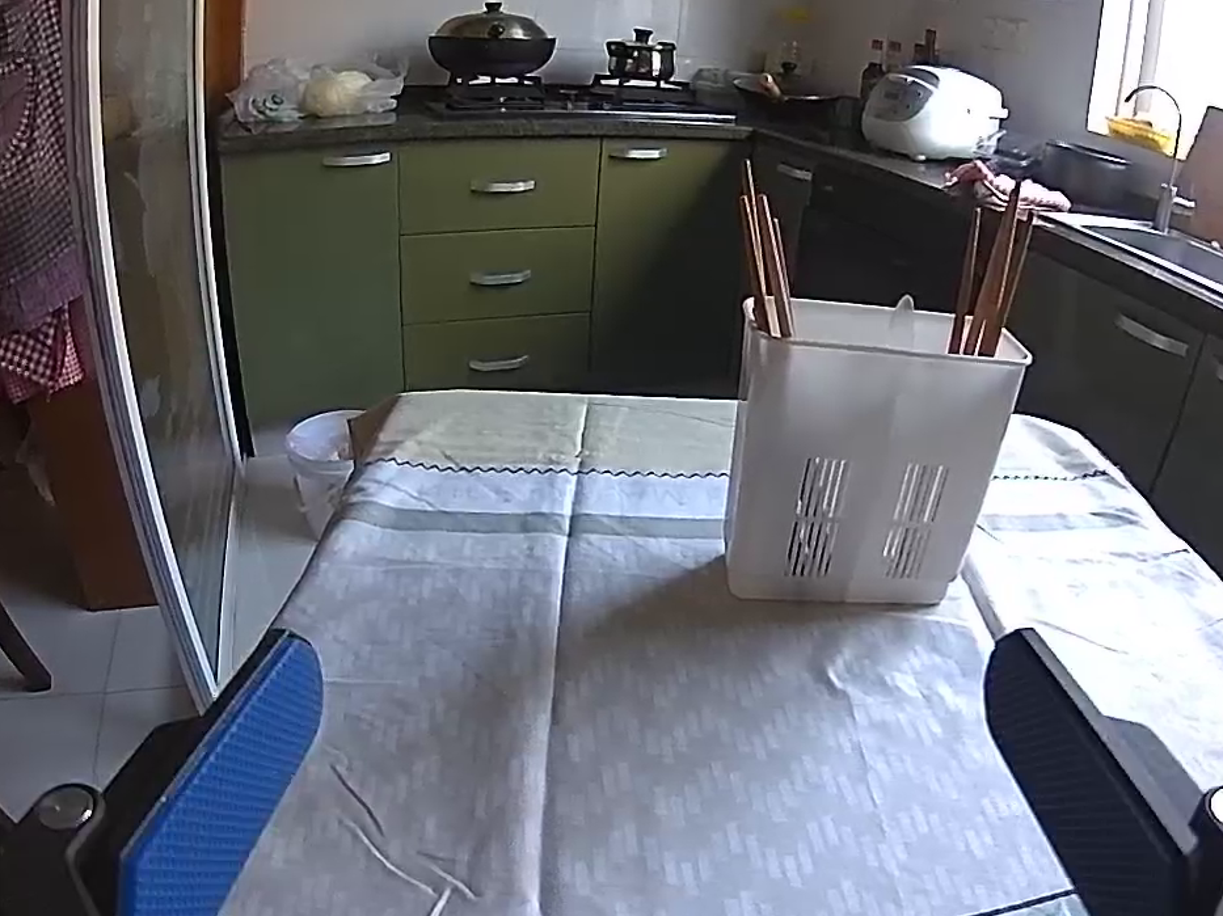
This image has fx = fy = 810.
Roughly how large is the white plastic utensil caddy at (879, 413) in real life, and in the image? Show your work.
Physical size ≈ 16.5 cm
Opposite edges: (858, 602), (891, 309)
Size in the image = √((891 − 858)² + (602 − 309)²) = 295 px
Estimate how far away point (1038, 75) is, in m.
1.691
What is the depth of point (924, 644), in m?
0.416
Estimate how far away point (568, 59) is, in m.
2.197
